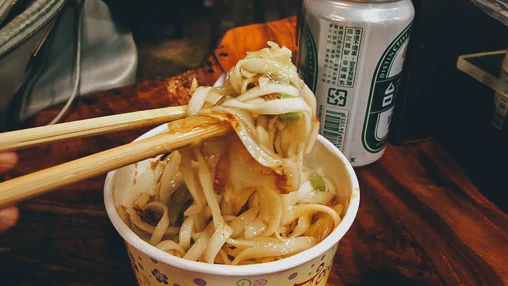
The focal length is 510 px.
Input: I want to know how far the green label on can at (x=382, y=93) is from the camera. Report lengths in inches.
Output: Approximately 13.2 in.
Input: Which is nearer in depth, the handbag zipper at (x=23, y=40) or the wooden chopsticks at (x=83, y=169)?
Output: It's the wooden chopsticks.
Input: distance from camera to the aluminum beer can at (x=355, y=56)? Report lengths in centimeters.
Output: 32.0 cm from the camera.
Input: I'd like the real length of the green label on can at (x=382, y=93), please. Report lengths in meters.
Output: It comes to about 0.089 m.
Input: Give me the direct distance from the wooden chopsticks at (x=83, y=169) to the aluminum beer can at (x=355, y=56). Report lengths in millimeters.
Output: ~192 mm
